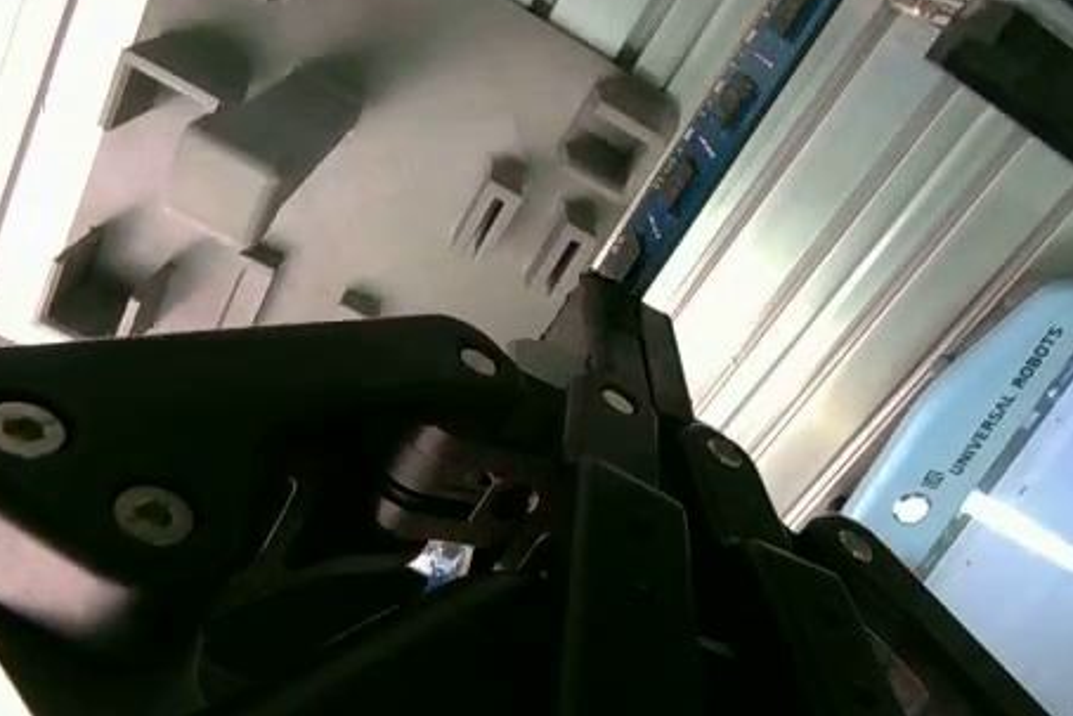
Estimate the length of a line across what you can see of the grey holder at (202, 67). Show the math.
Actual size: about 5.4 cm
Edges: (113, 84), (248, 61)
Apparent size = sqrt((248 - 113)^2 + (84 - 61)^2) = 137 px
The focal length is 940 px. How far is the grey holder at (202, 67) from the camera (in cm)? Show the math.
Distance from the camera = focal length * actual size / apparent size = 940 * 5.4 / 137 = 37.1 cm
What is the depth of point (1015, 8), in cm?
22.5
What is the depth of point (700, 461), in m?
0.125
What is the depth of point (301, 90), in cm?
35.5
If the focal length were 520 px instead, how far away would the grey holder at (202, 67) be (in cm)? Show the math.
Distance from the camera = focal length * actual size / apparent size = 520 * 5.4 / 137 = 20.5 cm
